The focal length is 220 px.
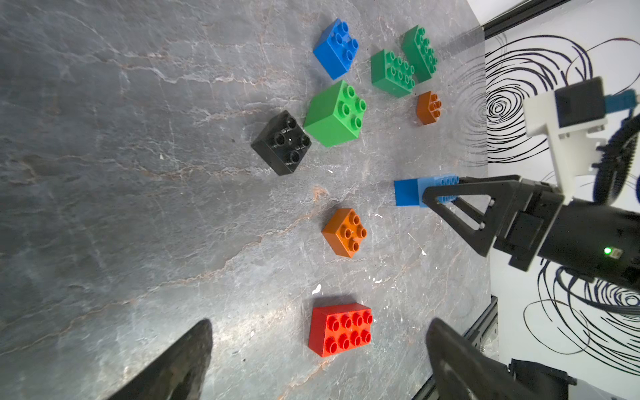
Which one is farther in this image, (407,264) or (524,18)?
(524,18)

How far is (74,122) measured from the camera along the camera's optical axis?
0.350 feet

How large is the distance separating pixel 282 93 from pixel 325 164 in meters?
0.069

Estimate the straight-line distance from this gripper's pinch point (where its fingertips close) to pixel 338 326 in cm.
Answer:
10.8

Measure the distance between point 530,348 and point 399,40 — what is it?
2.602 ft

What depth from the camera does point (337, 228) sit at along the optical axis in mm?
199

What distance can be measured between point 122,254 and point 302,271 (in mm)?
121

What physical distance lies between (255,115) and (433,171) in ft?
1.073

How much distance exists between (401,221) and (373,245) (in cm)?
7.1

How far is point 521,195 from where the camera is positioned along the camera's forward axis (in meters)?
0.183

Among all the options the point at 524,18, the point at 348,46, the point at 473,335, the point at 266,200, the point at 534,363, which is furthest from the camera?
the point at 524,18

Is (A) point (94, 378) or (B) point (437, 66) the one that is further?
(B) point (437, 66)

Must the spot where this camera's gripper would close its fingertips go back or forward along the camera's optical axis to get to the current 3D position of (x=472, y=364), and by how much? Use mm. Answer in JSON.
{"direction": "back", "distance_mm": 27}

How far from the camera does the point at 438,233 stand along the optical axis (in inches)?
15.38

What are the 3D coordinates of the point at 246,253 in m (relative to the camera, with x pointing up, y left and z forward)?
(-0.034, 0.051, 0.161)

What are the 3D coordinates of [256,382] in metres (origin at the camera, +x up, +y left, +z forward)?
(-0.124, 0.045, 0.164)

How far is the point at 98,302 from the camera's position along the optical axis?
111mm

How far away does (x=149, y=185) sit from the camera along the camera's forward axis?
12.5 centimetres

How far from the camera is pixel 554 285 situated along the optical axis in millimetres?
565

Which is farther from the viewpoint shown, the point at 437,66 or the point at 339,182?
the point at 437,66

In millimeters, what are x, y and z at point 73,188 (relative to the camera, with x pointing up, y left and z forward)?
(6, 116, 106)

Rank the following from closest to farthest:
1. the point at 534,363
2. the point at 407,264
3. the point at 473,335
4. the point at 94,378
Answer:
the point at 94,378 < the point at 407,264 < the point at 534,363 < the point at 473,335

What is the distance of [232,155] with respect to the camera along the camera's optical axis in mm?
156

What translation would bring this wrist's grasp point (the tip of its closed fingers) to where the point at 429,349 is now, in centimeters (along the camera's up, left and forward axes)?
(-0.7, -4.6, -0.3)

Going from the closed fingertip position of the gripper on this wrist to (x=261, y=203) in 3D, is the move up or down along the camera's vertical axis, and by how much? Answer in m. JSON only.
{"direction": "up", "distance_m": 0.050}

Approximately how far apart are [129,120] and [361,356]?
27.7cm

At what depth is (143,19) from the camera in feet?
0.410
